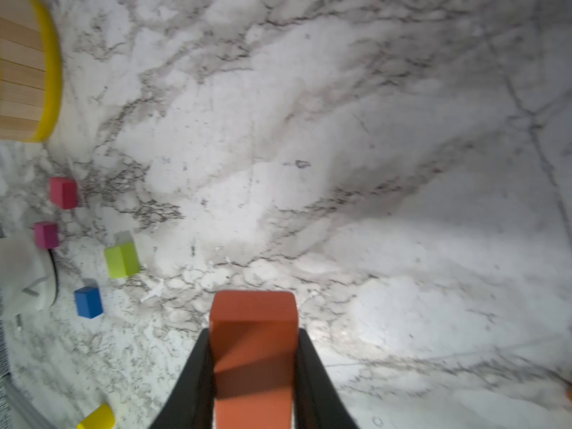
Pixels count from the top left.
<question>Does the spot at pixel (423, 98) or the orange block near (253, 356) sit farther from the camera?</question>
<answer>the spot at pixel (423, 98)</answer>
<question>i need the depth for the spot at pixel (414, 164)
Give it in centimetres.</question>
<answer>~12.9 centimetres</answer>
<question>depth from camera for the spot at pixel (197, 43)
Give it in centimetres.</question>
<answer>~16.5 centimetres</answer>
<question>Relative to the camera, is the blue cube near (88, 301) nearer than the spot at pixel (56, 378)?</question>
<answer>yes</answer>
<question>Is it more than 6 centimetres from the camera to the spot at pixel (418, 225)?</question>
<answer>yes</answer>
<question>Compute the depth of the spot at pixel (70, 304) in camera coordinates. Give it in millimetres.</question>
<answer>~302 millimetres</answer>
